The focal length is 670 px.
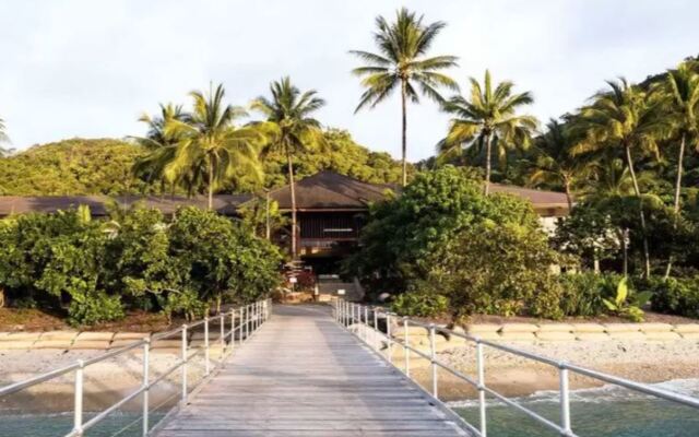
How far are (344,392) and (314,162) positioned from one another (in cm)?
4623

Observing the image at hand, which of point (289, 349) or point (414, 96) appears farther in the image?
point (414, 96)

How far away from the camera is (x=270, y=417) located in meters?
6.64

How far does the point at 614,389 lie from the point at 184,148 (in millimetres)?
20612

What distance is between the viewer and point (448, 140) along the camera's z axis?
108 ft

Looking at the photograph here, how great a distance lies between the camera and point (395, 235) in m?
24.9

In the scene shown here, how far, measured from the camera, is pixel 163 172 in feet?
103

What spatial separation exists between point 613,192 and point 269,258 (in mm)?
19075

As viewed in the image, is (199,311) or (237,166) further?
(237,166)

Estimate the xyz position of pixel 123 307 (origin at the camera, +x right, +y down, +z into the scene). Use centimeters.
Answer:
(-708, 279, 2103)

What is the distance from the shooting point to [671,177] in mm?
40656

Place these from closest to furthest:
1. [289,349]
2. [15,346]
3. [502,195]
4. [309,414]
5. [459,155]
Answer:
[309,414] → [289,349] → [15,346] → [502,195] → [459,155]

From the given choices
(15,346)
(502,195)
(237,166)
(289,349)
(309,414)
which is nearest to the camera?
(309,414)

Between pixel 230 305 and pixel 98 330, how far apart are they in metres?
6.90

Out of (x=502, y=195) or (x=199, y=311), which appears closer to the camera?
(x=199, y=311)

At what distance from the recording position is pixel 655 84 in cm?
3244

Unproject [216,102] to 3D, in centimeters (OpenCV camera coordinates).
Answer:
(-623, -546, 3148)

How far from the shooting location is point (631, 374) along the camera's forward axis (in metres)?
17.7

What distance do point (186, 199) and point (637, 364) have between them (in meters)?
31.2

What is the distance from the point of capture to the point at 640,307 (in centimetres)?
2353

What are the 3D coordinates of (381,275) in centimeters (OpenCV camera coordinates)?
(136, 243, 2838)

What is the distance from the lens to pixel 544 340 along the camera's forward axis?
20.2m

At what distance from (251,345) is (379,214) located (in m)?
14.9
